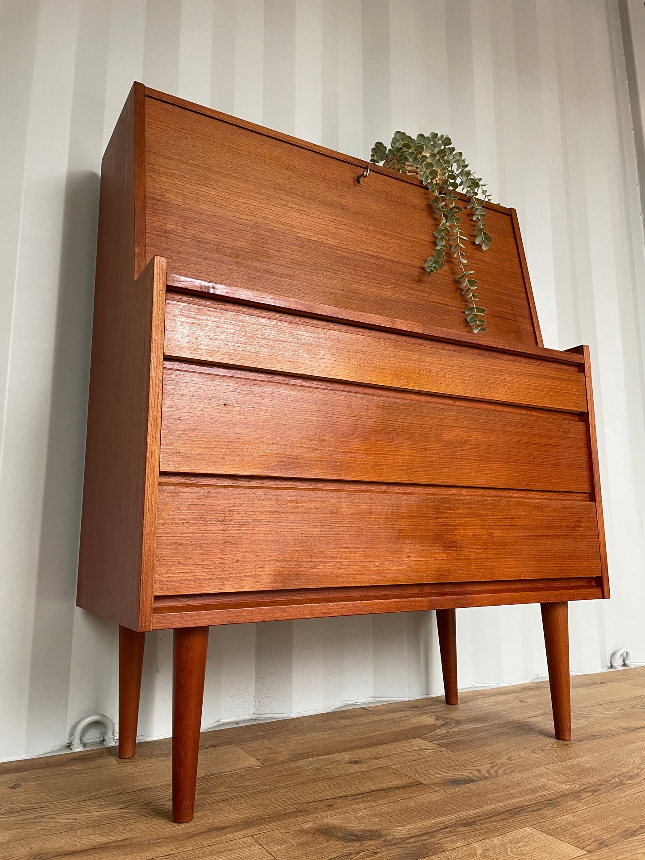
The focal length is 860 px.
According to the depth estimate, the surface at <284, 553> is 1.31 metres from the camera.
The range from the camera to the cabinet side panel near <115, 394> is 1.43 metres.
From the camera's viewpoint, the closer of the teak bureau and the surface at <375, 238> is the teak bureau.
